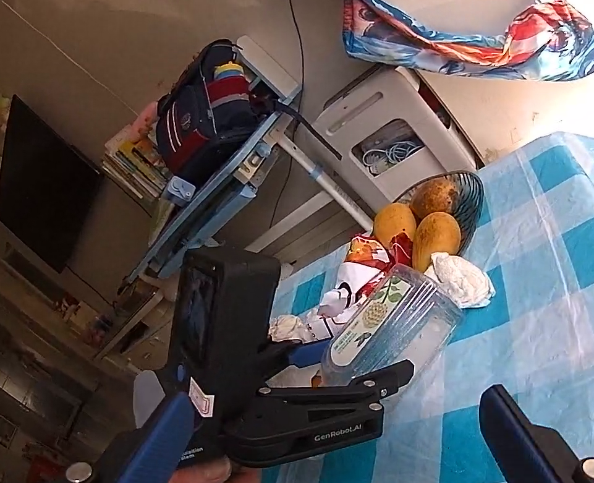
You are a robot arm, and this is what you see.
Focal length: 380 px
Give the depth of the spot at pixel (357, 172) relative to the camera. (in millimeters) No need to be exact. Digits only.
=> 1136
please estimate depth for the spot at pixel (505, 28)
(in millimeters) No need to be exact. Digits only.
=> 717
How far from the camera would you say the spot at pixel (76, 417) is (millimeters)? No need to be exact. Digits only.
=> 4083
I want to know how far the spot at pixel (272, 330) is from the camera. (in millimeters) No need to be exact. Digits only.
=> 440
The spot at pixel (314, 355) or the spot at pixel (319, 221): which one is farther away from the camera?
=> spot at pixel (319, 221)
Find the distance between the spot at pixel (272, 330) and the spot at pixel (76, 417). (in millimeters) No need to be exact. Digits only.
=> 5180
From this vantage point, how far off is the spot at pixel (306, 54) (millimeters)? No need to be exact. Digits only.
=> 1163
